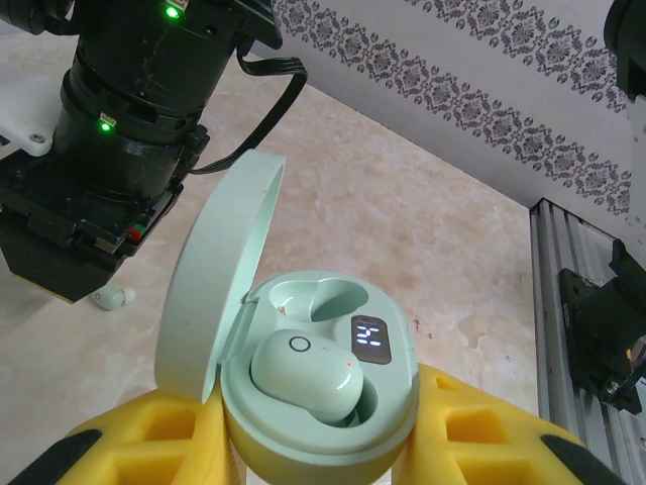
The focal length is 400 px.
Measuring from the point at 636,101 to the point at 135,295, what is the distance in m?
0.368

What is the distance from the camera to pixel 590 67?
1.919ft

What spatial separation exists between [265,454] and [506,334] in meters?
0.405

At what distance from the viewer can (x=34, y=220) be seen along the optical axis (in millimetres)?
176

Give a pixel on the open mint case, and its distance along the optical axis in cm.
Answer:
(389,410), 7.1 cm

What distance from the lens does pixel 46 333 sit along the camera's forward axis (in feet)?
0.823

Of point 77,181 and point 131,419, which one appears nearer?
point 131,419

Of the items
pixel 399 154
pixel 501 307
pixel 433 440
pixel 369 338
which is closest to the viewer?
pixel 433 440

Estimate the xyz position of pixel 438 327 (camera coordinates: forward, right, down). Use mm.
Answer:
(381, 118, 79)

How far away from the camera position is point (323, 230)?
424 millimetres

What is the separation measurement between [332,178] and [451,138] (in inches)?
12.97

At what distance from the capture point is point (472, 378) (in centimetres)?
35.2

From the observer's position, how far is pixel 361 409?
0.247 feet

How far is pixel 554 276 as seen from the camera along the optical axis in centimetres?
53.2

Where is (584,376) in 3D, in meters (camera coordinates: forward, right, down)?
(0.396, 0.271, 0.132)

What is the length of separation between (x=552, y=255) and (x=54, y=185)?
1.997 feet

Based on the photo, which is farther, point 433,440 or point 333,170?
point 333,170

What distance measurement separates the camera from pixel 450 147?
72.5cm

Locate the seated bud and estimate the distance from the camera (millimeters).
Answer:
[306, 376], 70 millimeters
